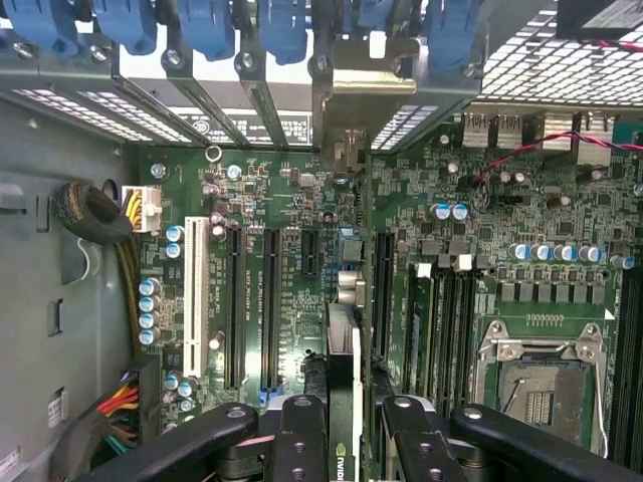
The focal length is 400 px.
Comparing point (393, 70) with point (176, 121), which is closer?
point (393, 70)

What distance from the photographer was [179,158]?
216mm

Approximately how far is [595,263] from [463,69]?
17.5 cm

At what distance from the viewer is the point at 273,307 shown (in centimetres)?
22.2

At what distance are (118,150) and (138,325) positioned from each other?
0.096 metres

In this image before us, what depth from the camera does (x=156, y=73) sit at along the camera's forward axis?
0.368 feet

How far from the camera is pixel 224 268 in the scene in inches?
8.67

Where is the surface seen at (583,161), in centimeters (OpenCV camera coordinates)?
(12.8, -4.1, 19.1)

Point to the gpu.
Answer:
(345, 352)

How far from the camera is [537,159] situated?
0.717ft

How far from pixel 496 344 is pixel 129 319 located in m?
0.209

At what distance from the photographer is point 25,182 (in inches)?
5.61

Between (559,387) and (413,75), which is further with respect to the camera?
(559,387)

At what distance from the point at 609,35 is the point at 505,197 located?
0.125 metres

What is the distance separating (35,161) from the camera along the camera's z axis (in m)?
0.147

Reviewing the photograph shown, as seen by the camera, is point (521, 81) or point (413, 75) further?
point (521, 81)

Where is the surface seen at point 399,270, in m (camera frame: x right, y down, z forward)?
(0.044, 0.014, 0.222)

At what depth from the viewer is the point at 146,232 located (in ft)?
0.715

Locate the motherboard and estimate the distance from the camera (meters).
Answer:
(301, 192), 0.219 meters
